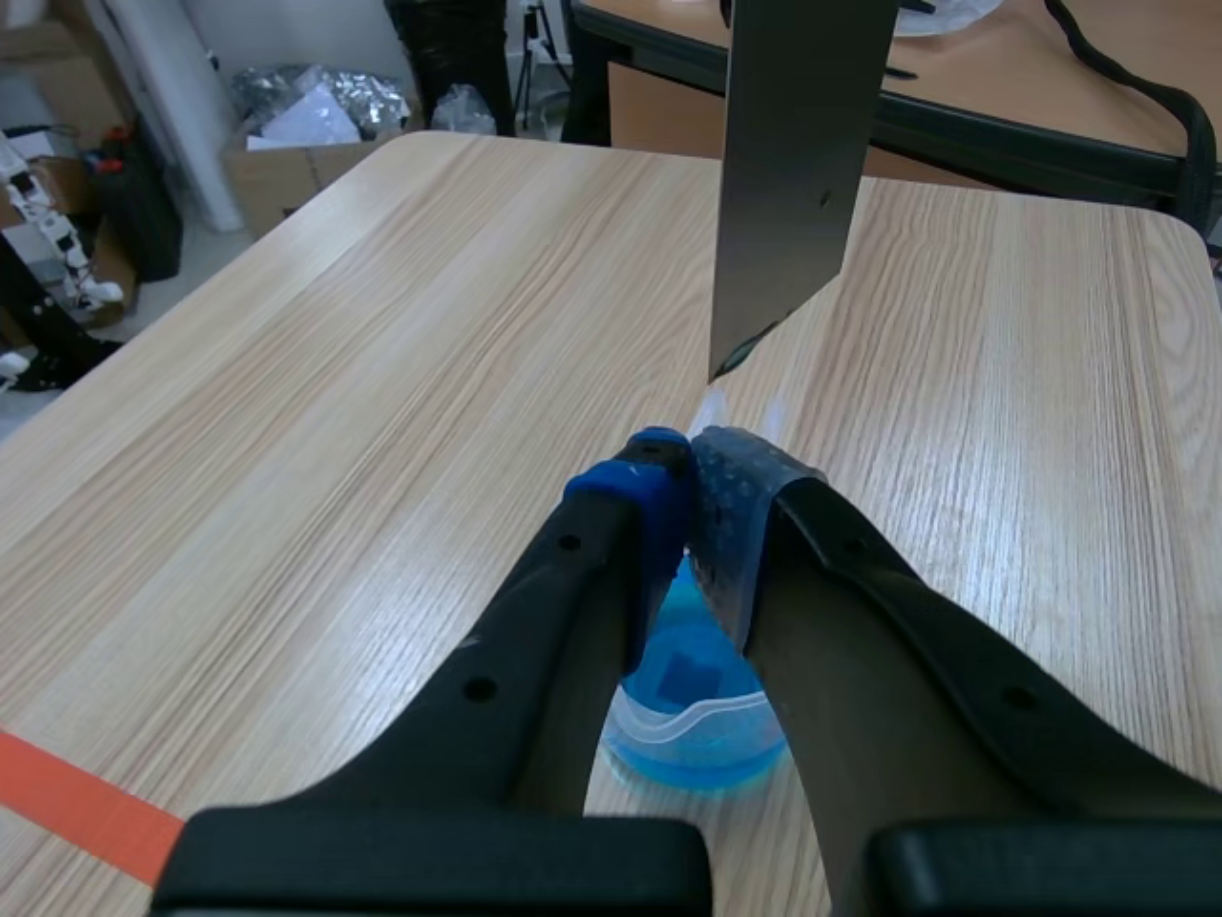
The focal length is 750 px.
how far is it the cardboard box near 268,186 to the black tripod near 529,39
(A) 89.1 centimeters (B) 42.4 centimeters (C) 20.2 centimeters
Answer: (A)
